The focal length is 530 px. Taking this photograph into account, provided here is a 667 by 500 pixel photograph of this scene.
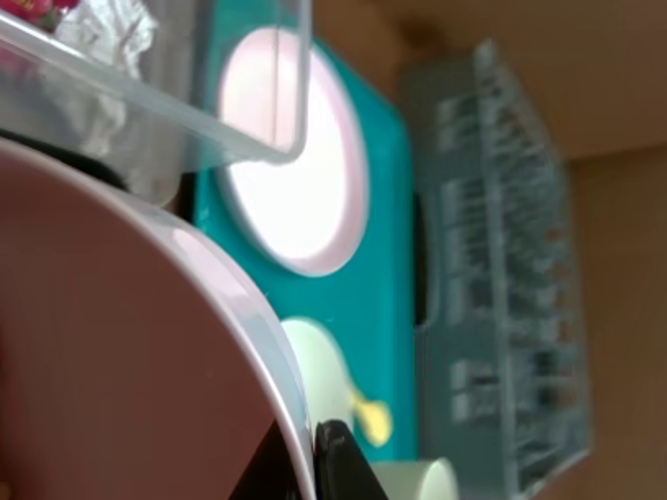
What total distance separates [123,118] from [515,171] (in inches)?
23.86

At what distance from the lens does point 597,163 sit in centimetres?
112.1

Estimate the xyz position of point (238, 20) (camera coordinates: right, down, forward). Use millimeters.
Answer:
(-58, -139, 321)

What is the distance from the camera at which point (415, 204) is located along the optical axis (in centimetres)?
59.7

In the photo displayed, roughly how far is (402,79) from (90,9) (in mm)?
461

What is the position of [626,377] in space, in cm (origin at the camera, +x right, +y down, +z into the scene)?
(55.5, 24.2, 102.4)

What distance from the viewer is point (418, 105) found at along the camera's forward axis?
24.18 inches

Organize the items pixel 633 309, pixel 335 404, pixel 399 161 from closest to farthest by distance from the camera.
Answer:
pixel 335 404 < pixel 399 161 < pixel 633 309

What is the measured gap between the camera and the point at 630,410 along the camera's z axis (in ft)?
3.32

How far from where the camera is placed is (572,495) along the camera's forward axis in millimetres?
1028

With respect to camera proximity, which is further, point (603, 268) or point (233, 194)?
point (603, 268)

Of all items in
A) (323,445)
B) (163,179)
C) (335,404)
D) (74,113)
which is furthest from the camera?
(335,404)

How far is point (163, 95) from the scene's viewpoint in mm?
179

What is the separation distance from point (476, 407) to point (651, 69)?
22.44 inches

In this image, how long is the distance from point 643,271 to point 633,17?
0.55 metres

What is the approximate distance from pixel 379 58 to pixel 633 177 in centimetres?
73.1

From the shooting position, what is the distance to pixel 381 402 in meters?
0.50

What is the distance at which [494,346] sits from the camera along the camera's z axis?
0.53 meters

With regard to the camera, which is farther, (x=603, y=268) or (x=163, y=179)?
(x=603, y=268)

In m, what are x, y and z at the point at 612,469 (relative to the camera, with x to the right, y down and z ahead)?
(0.519, 0.410, 1.005)

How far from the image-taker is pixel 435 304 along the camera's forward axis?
1.864 feet

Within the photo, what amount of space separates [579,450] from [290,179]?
2.316ft

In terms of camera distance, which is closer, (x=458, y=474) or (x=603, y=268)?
(x=458, y=474)
